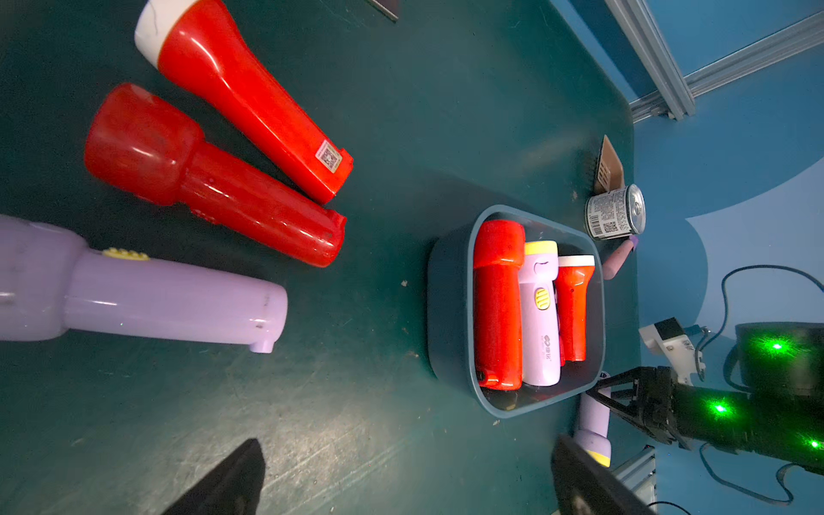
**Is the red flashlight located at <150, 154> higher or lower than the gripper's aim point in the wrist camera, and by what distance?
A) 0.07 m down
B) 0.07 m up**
B) 0.07 m up

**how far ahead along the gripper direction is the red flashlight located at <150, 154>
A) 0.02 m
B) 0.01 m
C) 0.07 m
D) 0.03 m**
C) 0.07 m

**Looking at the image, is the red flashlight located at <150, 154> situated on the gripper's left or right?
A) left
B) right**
A) left

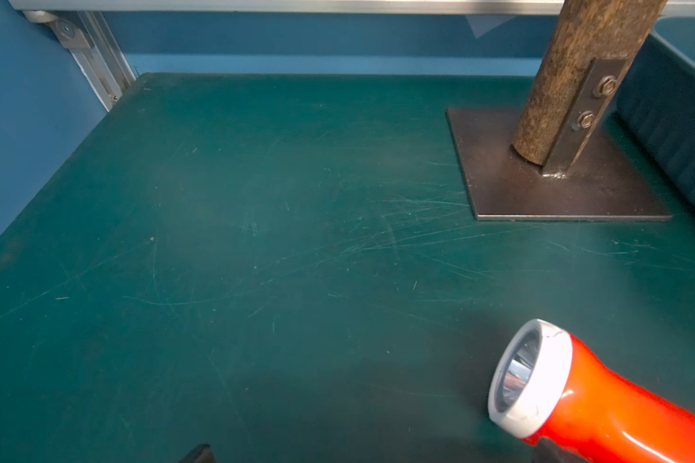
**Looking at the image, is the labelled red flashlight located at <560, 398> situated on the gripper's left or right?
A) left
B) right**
B) right

